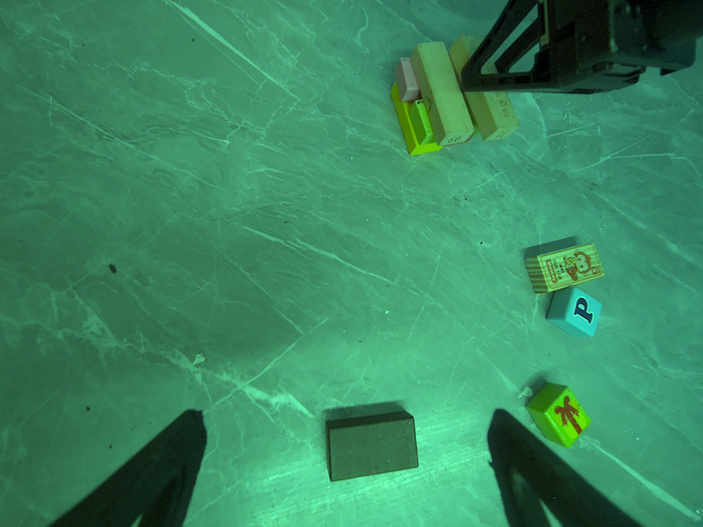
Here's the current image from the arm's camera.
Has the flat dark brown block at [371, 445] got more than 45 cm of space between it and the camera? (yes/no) no
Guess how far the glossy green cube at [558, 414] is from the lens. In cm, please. Around 22.1 cm.
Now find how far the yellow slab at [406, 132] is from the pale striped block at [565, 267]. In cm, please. Best guess: 17.1 cm.
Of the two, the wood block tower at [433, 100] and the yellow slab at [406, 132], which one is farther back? The more distant is the yellow slab.
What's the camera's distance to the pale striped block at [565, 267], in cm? Its depth is about 25.1 cm.
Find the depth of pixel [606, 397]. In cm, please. 25.2 cm or so.
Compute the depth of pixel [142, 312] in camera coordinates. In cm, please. 19.9 cm, roughly.
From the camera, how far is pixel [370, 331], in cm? Its depth is about 22.5 cm.
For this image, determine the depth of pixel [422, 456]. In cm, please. It's 21.6 cm away.
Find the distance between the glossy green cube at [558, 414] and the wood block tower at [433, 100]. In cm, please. Around 23.6 cm.
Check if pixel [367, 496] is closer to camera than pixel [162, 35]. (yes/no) yes
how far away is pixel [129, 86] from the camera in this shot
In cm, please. Close to 22.5 cm.
